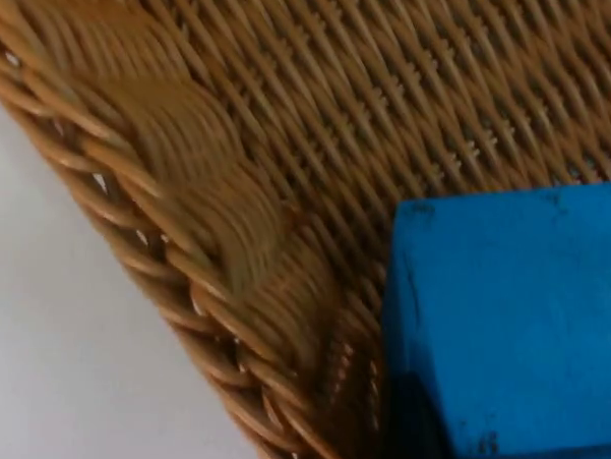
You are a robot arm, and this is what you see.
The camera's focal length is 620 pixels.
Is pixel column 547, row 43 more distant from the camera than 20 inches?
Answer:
no
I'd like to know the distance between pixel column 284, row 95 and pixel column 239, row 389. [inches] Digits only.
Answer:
3
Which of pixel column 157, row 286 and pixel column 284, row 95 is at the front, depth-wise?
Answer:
pixel column 157, row 286
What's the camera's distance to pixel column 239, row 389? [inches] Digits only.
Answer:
5
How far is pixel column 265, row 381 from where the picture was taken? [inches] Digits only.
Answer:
5
